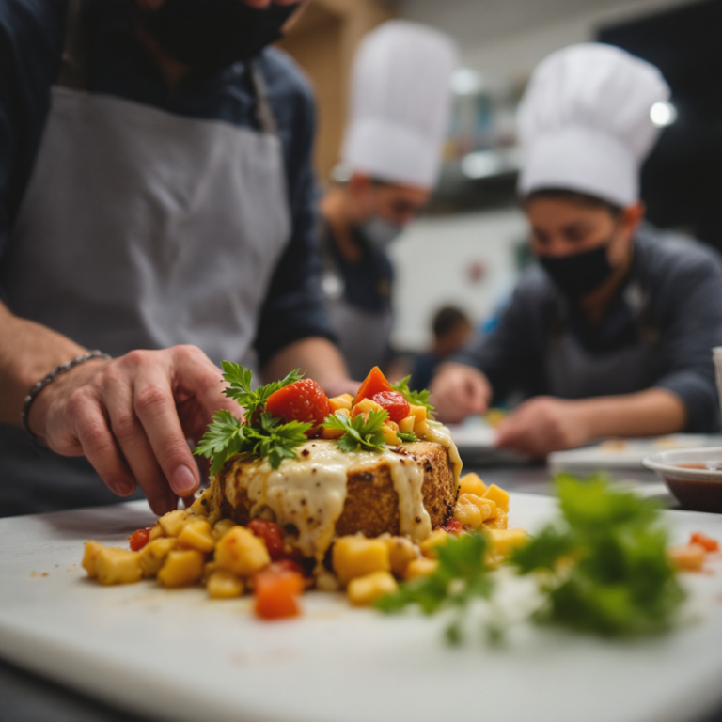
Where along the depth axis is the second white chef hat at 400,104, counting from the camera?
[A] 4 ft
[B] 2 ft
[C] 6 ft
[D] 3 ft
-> C
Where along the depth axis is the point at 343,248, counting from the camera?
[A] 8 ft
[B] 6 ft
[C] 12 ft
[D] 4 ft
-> B
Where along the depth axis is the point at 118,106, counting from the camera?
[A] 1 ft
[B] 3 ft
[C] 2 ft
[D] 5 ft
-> B
